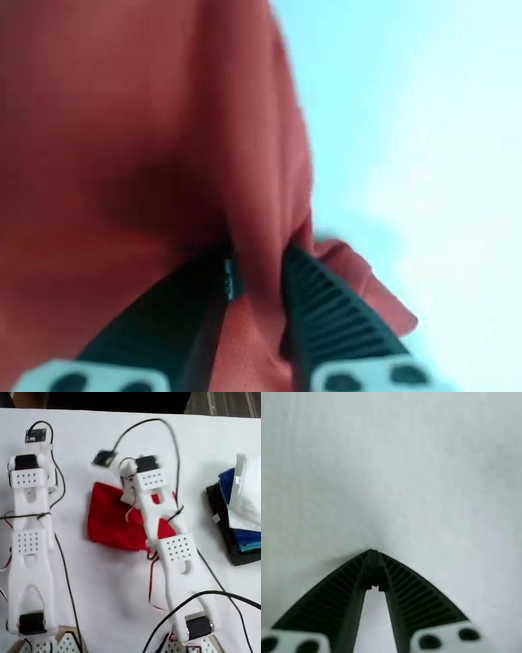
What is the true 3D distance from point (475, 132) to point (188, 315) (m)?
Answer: about 0.098 m
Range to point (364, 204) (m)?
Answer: about 0.131 m
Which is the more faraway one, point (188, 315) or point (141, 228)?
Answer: point (141, 228)
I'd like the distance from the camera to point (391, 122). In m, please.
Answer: about 0.121 m
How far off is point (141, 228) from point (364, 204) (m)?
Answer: about 0.074 m
